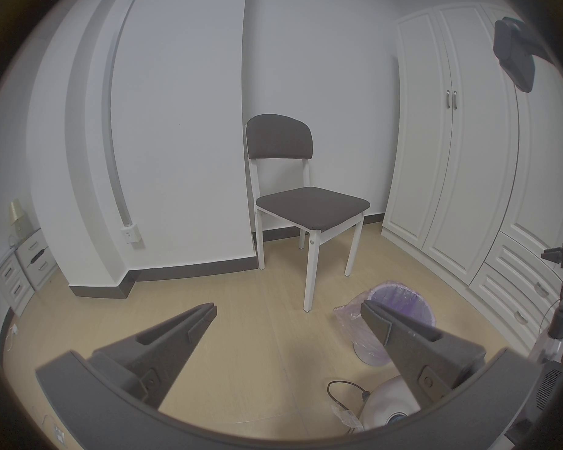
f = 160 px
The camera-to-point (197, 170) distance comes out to 24 inches.
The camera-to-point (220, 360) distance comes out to 17 inches.
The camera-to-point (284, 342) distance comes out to 20 inches.
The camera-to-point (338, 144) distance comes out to 40 inches.
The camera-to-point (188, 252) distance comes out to 30 inches.
